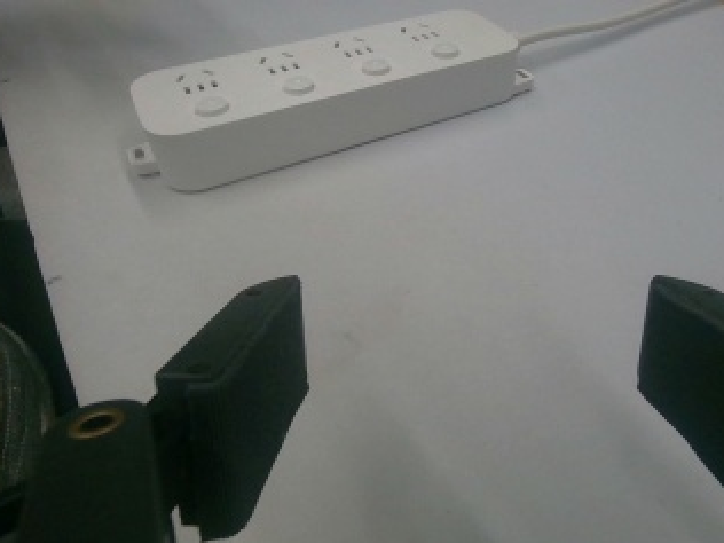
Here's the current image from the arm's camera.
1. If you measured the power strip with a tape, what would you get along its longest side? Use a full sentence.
The longest side of the power strip is approximately 19.1 centimeters.
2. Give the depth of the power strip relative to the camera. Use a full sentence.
The depth of the power strip is 22.7 centimeters.
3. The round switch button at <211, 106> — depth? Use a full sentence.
The scene depth at the round switch button at <211, 106> is 22.7 centimeters.
